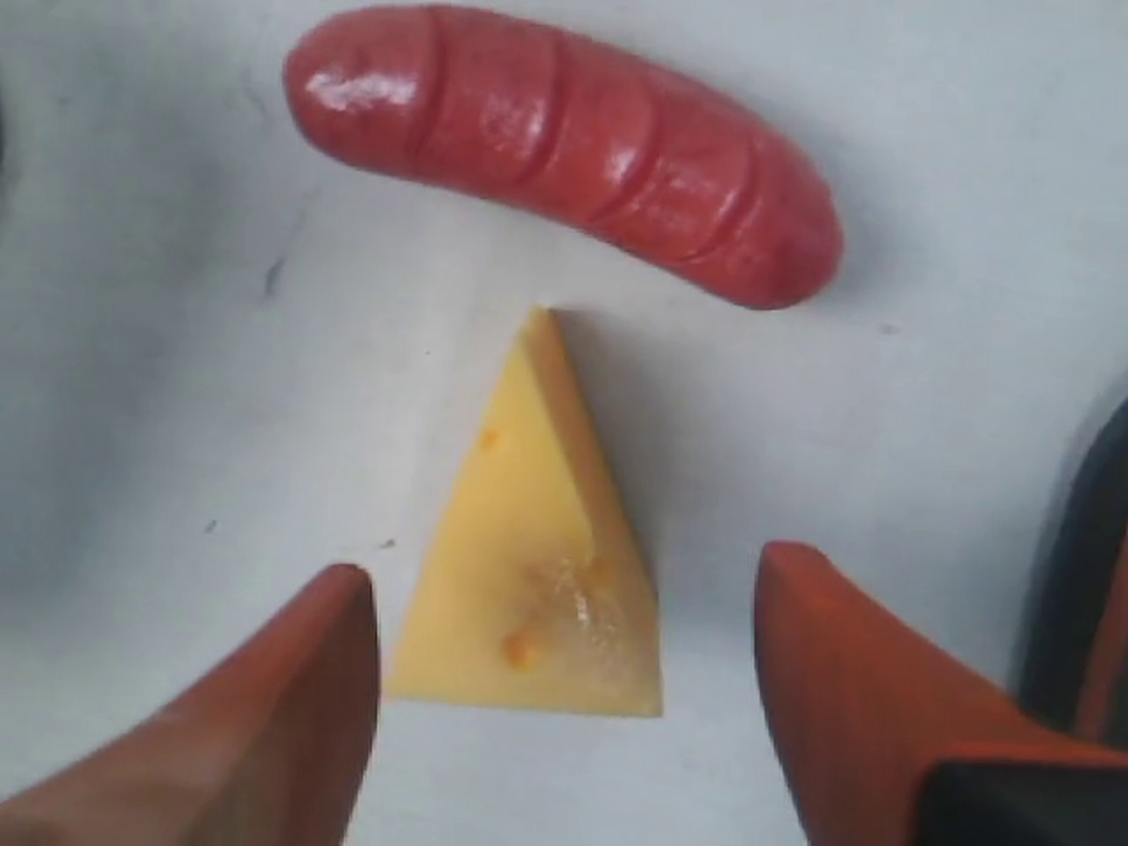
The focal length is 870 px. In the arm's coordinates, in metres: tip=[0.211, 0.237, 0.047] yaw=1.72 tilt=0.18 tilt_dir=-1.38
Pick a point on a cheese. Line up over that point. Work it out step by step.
Cheese: pixel (534, 607)
Where the gripper would land: (604, 504)
Gap right in the picture ≈ -0.012 m
Gap up in the picture ≈ -0.017 m
Picture right, in the arm's axes = (cos(yaw), sin(yaw)) = (cos(1.72), sin(1.72)) = (-0.149, 0.989)
Picture up, in the arm's axes = (-sin(yaw), cos(yaw)) = (-0.989, -0.149)
Move = gap right × picture right + gap up × picture up = -0.012 × (-0.149, 0.989) + (-0.017) × (-0.989, -0.149) = (0.019, -0.009) m
New position = tip + move = (0.211, 0.237) + (0.019, -0.009) = (0.230, 0.228) m
Distance to move = √(0.019² + (-0.009)²) = 0.021 m
Lined up to begin with (within 0.02 m)? 0.021 ≥ 0.02, so no
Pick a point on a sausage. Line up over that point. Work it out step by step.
Sausage: pixel (531, 115)
Where the gripper would land: (604, 504)
Gap right in the picture ≈ -0.014 m
Gap up in the picture ≈ 0.066 m
Picture right, in the arm's axes = (cos(yaw), sin(yaw)) = (cos(1.72), sin(1.72)) = (-0.149, 0.989)
Picture up, in the arm's axes = (-sin(yaw), cos(yaw)) = (-0.989, -0.149)
Move = gap right × picture right + gap up × picture up = -0.014 × (-0.149, 0.989) + 0.066 × (-0.989, -0.149) = (-0.063, -0.024) m
New position = tip + move = (0.211, 0.237) + (-0.063, -0.024) = (0.148, 0.213) m
Distance to move = √((-0.063)² + (-0.024)²) = 0.067 m
Lined up to begin with (within 0.02 m)? 0.067 ≥ 0.02, so no
